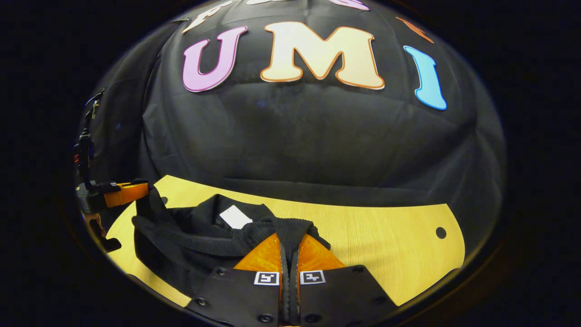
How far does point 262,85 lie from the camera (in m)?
0.36

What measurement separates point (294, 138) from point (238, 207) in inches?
10.74

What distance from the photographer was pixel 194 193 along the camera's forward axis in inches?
14.84

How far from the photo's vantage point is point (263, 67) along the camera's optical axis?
32.5 centimetres

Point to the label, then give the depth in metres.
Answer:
(235, 216), 0.301 metres

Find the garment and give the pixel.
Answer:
[181,236]

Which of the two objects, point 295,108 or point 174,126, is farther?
point 174,126

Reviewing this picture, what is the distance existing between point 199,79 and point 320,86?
0.42 metres

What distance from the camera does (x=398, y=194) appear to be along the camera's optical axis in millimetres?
455

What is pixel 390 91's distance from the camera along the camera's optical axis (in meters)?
0.29

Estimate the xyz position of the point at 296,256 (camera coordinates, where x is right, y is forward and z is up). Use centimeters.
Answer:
(0.8, 9.4, -6.4)

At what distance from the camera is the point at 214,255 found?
180mm

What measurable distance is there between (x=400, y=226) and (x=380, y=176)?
238mm

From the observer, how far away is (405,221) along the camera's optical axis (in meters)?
0.26

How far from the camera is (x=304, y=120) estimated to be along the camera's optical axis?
0.40 meters

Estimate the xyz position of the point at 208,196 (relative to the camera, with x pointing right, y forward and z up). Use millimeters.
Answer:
(-216, 372, -59)

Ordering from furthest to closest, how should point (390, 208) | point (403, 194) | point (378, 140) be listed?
point (403, 194) > point (378, 140) > point (390, 208)

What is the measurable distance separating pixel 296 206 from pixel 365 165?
0.902ft

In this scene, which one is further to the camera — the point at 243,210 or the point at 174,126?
the point at 174,126
